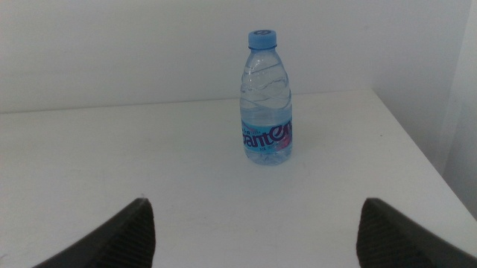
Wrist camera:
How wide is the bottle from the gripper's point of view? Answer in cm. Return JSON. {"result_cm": 6.0}
